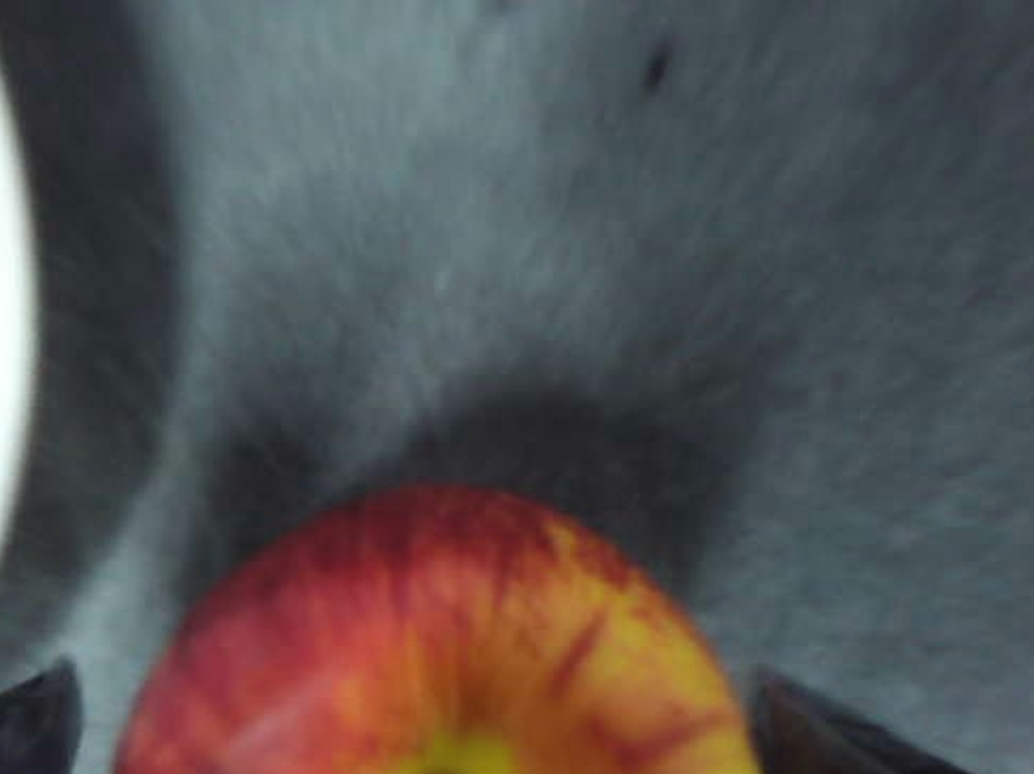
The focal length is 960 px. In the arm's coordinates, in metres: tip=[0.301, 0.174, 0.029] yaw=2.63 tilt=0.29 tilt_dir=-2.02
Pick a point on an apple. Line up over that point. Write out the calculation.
Apple: at (443, 768)
Where the gripper would land: (415, 692)
Gap right in the image ≈ 0.003 m
Gap up in the image ≈ 0.005 m, after correcting for the viewing angle (in raw pixels, the point is below the landing spot)
Image right, in the arm's axes = (cos(yaw), sin(yaw)) = (cos(2.63), sin(2.63)) = (-0.872, 0.490)
Image up, in the arm's axes = (-sin(yaw), cos(yaw)) = (-0.490, -0.872)
Move = gap right × image right + gap up × image up = 0.003 × (-0.872, 0.490) + 0.005 × (-0.490, -0.872) = (-0.005, -0.003) m
Goal = tip + move = (0.301, 0.174) + (-0.005, -0.003) = (0.296, 0.171) m
Distance to move = √((-0.005)² + (-0.003)²) = 0.006 m
Lined up before the move (within 0.02 m)? 0.006 < 0.02, so yes
